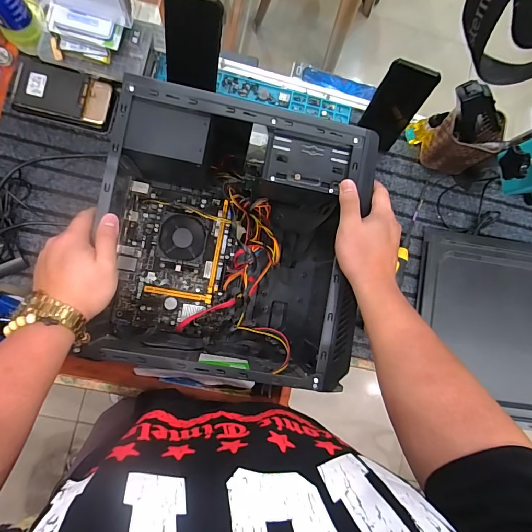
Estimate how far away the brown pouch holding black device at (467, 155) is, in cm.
62.6
